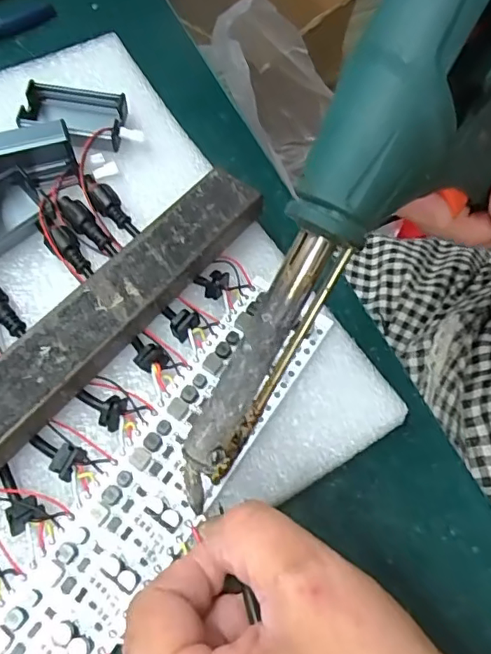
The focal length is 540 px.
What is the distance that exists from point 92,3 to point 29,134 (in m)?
0.18

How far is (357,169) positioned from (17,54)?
11.23 inches

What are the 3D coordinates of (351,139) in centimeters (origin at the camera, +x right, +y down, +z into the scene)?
(3.1, -5.5, 15.7)

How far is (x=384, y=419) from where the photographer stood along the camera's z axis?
0.739 feet

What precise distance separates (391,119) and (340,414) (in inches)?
4.75

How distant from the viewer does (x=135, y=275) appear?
0.23m

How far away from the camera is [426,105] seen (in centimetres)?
14.8

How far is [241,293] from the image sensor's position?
0.796 feet

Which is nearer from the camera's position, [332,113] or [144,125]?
[332,113]

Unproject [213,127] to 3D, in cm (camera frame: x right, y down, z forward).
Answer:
(-1.9, -11.8, 31.2)

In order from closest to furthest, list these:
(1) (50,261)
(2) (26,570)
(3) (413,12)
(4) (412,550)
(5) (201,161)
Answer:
(3) (413,12), (2) (26,570), (4) (412,550), (1) (50,261), (5) (201,161)

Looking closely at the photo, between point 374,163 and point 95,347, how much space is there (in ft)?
0.41

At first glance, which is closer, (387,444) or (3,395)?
(3,395)

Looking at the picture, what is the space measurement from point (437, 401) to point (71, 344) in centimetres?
20.4

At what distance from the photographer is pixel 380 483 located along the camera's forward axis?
0.23 meters

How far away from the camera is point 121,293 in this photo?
0.727 ft

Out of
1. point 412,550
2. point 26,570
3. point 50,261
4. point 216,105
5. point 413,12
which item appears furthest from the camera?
point 216,105

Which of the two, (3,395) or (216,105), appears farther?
(216,105)

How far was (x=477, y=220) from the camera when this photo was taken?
0.707 feet

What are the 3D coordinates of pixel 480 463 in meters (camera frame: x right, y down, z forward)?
(0.116, 0.067, 0.280)

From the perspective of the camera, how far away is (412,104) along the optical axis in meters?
0.15

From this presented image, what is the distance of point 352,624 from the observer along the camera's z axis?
0.14 m

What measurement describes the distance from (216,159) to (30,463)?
0.18 m
